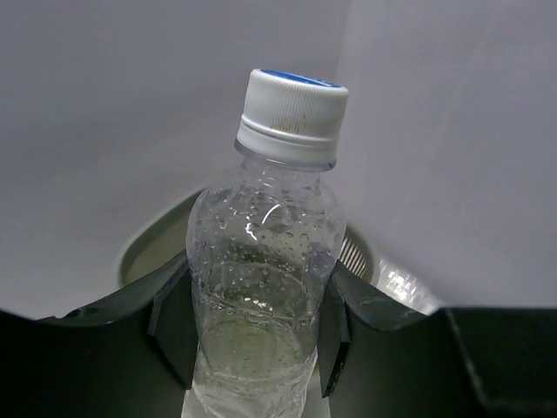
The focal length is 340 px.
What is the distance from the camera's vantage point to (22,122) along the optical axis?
14.26 inches

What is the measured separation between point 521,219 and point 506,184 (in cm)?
6.8

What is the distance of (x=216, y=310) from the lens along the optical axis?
0.110m

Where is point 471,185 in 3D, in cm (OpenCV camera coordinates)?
(36.5, -4.8, 62.1)

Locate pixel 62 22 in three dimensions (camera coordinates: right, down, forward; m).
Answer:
(-0.210, -0.191, 0.339)

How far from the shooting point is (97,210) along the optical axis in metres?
0.488

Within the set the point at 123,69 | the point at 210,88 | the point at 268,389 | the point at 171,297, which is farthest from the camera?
the point at 210,88

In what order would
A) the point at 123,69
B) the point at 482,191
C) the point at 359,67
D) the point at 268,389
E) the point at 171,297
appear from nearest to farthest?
1. the point at 171,297
2. the point at 268,389
3. the point at 123,69
4. the point at 482,191
5. the point at 359,67

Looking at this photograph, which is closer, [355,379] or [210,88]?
[355,379]

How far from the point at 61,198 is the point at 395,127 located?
591mm

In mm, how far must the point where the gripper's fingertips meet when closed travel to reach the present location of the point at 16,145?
364

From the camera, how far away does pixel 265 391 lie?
0.405 feet

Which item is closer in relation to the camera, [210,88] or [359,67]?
[210,88]

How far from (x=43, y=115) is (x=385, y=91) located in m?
0.570

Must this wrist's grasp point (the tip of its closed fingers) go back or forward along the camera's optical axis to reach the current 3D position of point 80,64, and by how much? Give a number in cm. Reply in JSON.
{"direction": "forward", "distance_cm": 22.1}

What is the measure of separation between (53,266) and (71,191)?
12.6cm

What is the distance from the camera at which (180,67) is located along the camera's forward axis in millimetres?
456

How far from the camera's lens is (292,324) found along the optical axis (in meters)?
0.110

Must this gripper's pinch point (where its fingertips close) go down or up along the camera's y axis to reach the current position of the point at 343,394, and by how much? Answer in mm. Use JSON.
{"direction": "down", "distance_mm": 26}

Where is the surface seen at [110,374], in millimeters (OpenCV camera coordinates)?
(-29, 29, 61)

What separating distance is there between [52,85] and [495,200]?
27.03 inches

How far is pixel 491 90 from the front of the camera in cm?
53.8

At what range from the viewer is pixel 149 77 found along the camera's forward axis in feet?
1.420

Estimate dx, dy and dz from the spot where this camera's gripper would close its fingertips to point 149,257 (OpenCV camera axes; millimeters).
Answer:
(-135, 35, 240)

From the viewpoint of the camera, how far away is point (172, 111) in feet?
1.597

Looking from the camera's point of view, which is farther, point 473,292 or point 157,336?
point 473,292

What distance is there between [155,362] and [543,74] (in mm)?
628
